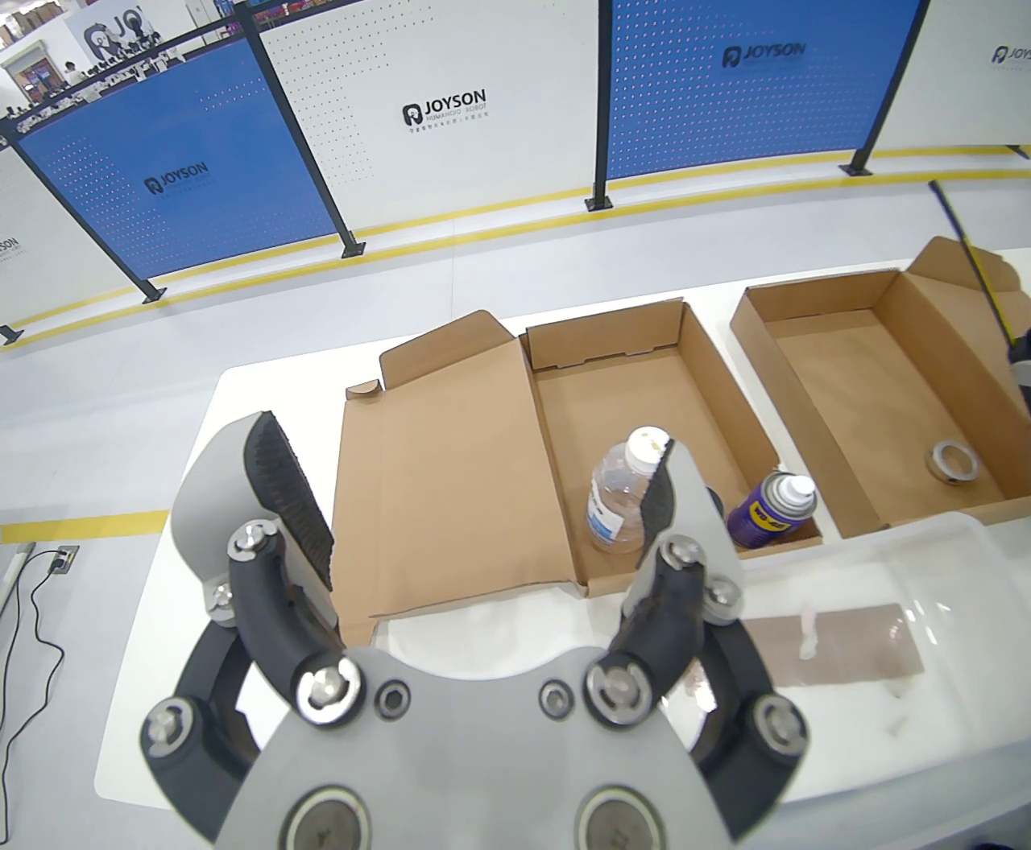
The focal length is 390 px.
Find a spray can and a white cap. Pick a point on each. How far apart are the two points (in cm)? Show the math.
Spray can: at (782, 503), depth ~ 30.6 cm
White cap: at (646, 447), depth ~ 26.6 cm
Difference across the image ~ 14.0 cm
Depth difference = 30.6 - 26.6 = 4.0 cm
Distance = sqrt(difference across the image**2 + depth difference**2) = sqrt(14.0**2 + 4.0**2) = 14.6 cm
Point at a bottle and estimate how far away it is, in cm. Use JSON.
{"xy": [621, 479], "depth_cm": 29.5}
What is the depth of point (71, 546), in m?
1.446
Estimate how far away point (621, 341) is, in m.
0.515
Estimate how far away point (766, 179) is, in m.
2.093
